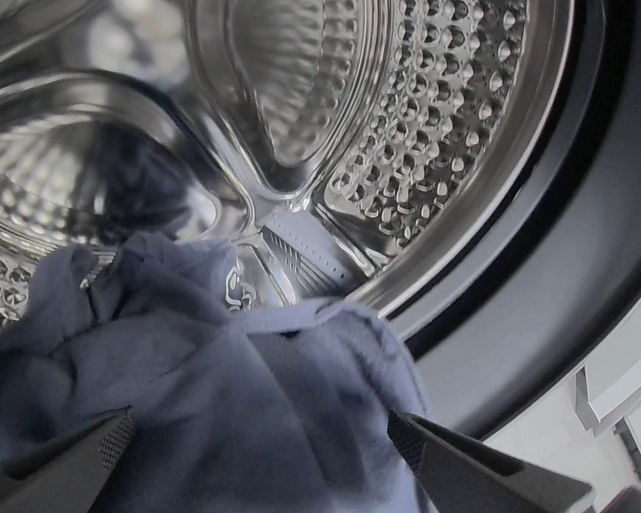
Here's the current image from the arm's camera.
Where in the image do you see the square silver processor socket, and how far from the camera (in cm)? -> I don't see the square silver processor socket anywhere in the frame.
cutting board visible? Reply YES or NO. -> NO
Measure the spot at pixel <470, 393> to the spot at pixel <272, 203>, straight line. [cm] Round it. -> That's roughly 29 cm.
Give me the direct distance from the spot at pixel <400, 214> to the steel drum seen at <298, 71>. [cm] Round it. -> I get 18 cm.
